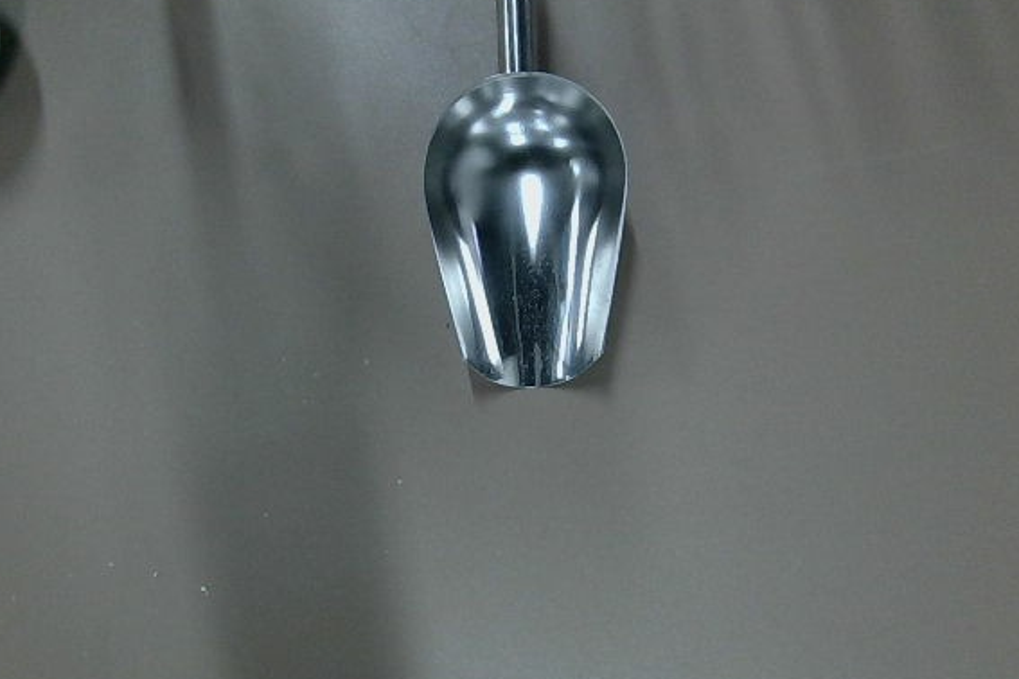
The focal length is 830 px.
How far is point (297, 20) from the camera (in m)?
0.451
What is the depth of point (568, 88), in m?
0.386
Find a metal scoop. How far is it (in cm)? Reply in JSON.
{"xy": [525, 167], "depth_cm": 39.5}
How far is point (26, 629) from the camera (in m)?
0.430
